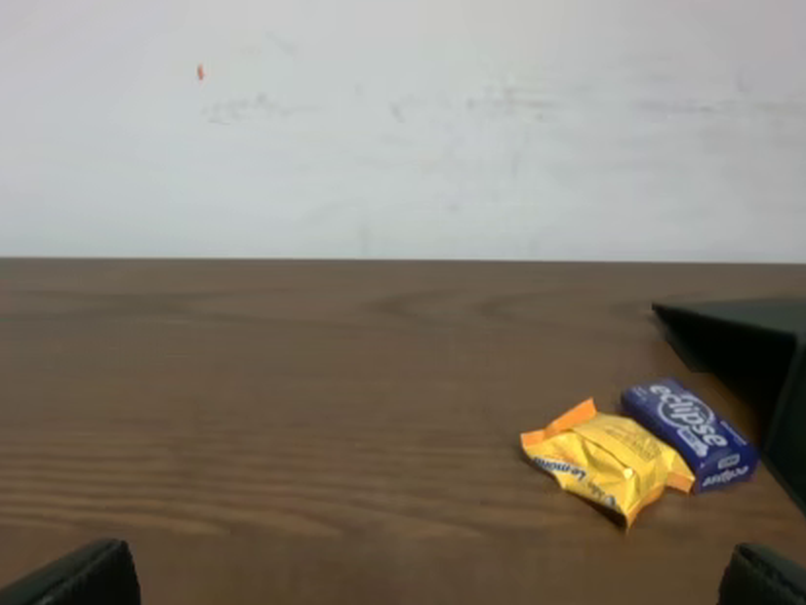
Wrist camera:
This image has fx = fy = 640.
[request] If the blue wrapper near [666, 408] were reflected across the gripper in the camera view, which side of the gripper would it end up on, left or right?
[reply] left
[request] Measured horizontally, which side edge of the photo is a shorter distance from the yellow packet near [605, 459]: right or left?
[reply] right
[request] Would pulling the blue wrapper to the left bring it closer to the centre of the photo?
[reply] yes
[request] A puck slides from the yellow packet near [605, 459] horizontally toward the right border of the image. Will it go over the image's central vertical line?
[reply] no
